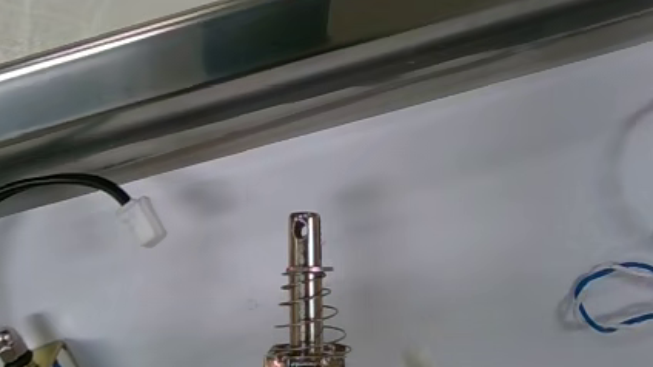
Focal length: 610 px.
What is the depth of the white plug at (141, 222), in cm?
12.4
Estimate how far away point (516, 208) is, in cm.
13.5
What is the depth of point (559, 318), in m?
0.141
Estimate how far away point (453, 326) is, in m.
0.140
